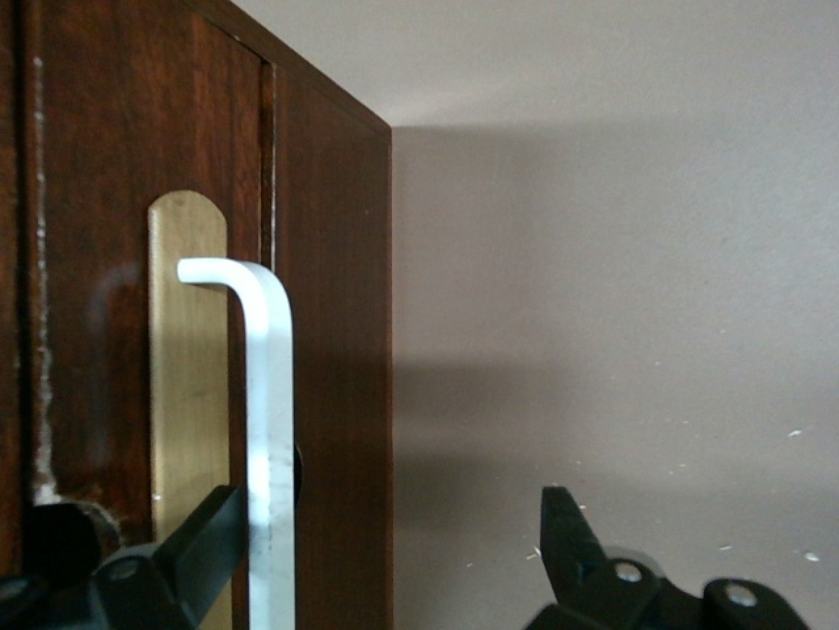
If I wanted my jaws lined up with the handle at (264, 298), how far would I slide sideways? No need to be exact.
3 centimeters to the left

